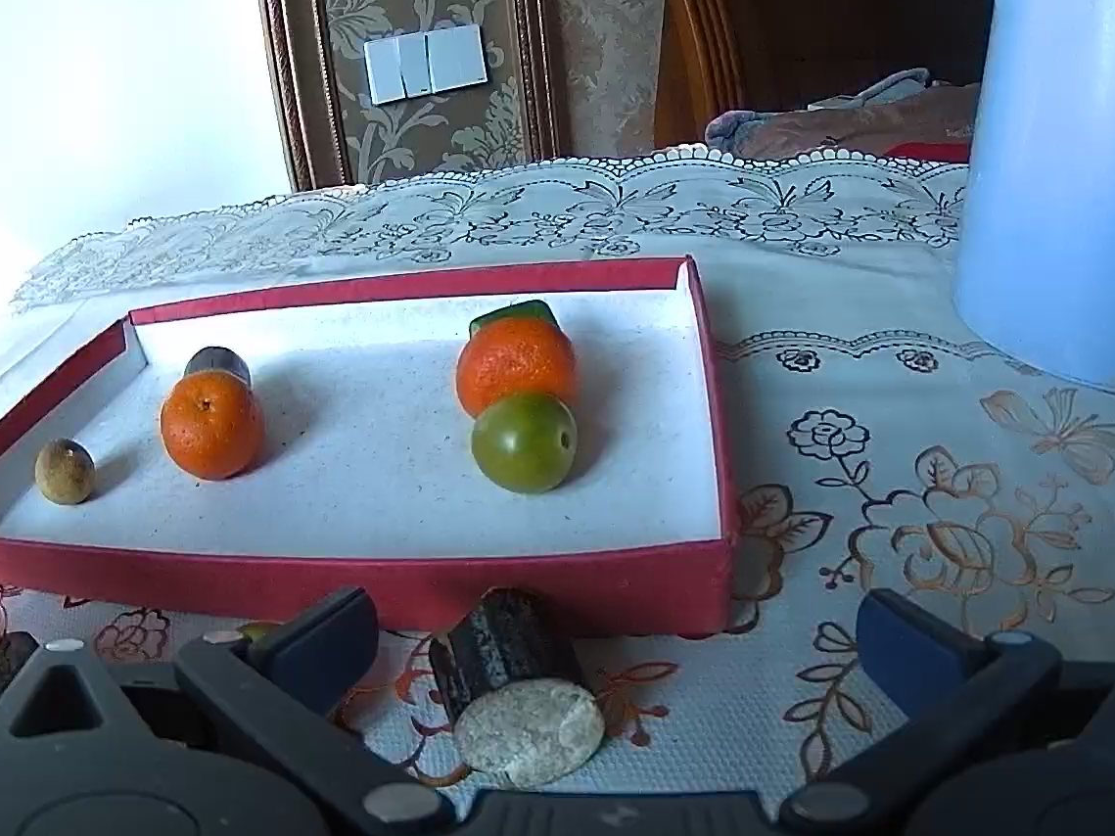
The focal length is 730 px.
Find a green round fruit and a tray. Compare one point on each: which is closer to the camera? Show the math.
Green round fruit: pixel (527, 434), depth: about 22.6 cm
Tray: pixel (369, 490), depth: about 24.9 cm
Compare the depths: 22.6 < 24.9
Closer: green round fruit
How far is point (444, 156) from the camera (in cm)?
97.4
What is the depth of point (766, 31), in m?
1.148
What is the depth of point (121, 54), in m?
0.689
